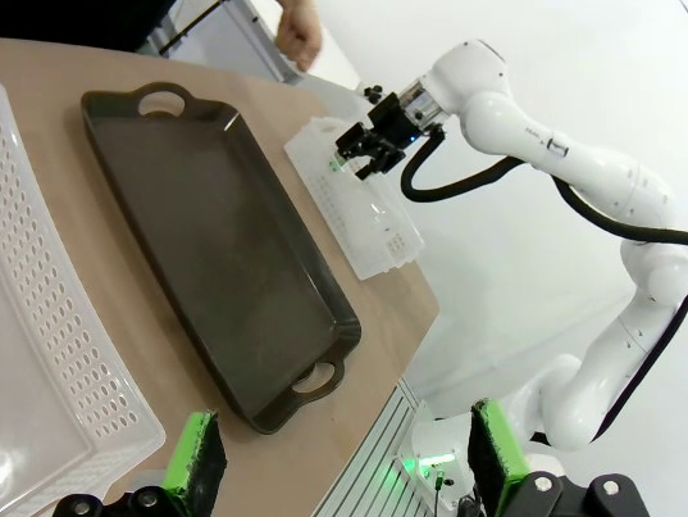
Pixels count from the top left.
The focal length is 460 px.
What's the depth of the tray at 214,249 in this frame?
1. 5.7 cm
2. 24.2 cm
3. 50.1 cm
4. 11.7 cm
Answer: 3.
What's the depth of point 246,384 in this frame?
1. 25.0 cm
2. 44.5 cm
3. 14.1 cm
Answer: 2.
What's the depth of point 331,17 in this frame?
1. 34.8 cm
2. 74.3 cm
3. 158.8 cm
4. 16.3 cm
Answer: 3.
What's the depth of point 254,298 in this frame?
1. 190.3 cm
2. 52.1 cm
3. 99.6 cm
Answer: 2.
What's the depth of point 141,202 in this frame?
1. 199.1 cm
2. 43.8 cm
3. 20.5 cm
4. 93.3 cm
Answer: 2.
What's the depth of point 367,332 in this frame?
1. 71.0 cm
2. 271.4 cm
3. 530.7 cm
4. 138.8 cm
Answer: 1.
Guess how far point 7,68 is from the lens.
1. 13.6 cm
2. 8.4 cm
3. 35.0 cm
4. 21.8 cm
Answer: 3.
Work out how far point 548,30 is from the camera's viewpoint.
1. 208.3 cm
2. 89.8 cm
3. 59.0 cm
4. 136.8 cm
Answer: 4.
